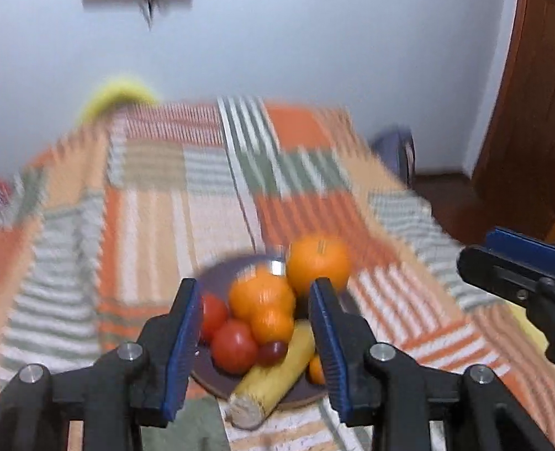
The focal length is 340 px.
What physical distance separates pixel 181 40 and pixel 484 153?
1.95 metres

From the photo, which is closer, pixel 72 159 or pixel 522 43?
pixel 72 159

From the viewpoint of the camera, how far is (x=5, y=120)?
3.252ft

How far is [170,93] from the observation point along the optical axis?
122.0 cm

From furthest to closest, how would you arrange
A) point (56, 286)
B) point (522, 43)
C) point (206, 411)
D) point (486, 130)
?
1. point (486, 130)
2. point (522, 43)
3. point (56, 286)
4. point (206, 411)

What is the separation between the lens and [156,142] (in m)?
0.52

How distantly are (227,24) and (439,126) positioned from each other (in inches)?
54.81

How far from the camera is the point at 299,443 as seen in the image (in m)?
0.24

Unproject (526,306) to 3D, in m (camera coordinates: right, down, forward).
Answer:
(0.108, 0.037, 0.115)

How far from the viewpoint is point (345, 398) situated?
6.9 cm

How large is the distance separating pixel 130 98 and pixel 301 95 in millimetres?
733

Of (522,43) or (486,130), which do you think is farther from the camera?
(486,130)

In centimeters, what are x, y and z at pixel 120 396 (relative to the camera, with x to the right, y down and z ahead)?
(-3.4, 3.8, 6.2)

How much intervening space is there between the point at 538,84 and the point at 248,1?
1.69 metres

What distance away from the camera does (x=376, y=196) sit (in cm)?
59.4

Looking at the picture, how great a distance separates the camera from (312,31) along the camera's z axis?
125.5cm

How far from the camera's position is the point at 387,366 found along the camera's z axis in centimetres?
7.3
